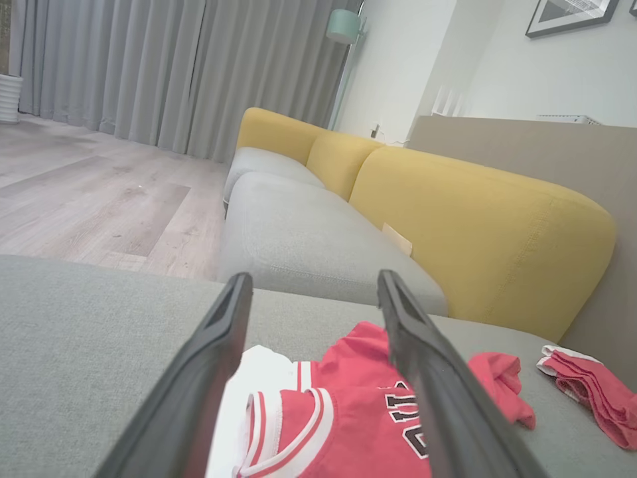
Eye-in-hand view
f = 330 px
Is the garment @ [339, 425] further away from the camera than the spot at [196, 82]?

no

what depth is the spot at [307, 422] at
No need to be exact. Spell it out.

twenty-three centimetres

How far is the spot at [596, 313] from where the picture was taken? No need to be exact. Spell it out.

eighty-three centimetres

Camera distance of the spot at [384, 59]? No need to be exact. Spell it out.

two hundred fifty-nine centimetres

